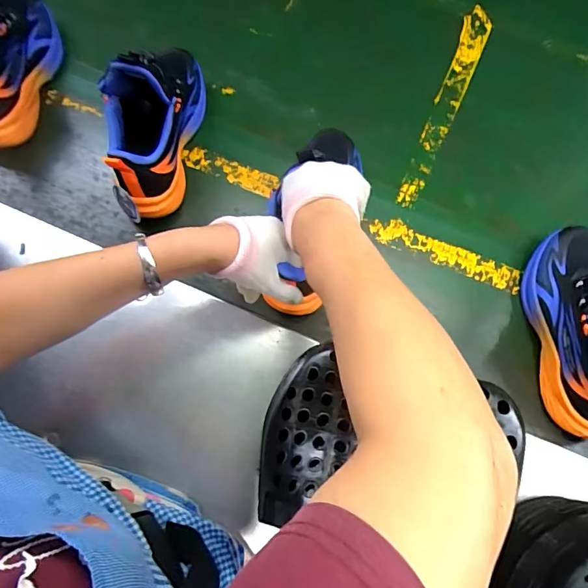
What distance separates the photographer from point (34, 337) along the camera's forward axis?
363 mm

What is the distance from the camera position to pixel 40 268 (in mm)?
362

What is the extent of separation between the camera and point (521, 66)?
26.77 inches

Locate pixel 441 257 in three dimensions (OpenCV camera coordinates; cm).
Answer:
(18.9, -4.7, 55.6)

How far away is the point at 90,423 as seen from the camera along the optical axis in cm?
46.4

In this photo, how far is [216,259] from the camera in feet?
1.278

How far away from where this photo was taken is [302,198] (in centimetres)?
37.9

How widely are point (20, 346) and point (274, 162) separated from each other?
1.223 ft

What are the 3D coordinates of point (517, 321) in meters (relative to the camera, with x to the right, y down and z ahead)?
(0.278, 0.034, 0.540)

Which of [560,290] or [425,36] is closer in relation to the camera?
[560,290]

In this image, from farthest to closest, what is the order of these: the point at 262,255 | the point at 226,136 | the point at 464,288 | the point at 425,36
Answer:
the point at 425,36
the point at 226,136
the point at 464,288
the point at 262,255

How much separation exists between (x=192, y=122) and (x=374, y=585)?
577 mm

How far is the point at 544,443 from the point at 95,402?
1.624 ft

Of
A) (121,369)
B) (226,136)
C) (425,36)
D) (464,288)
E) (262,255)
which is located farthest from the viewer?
(425,36)

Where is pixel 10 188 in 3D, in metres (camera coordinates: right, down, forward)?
(-0.372, -0.138, 0.569)

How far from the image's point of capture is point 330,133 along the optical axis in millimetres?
547

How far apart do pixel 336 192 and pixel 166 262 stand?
160 millimetres

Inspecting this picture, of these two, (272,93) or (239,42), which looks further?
(239,42)

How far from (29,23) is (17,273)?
44.1cm

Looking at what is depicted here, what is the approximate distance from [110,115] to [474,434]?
512 mm

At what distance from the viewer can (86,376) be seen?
18.76 inches

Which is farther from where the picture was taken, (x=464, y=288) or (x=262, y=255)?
(x=464, y=288)

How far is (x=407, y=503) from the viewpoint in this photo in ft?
0.591
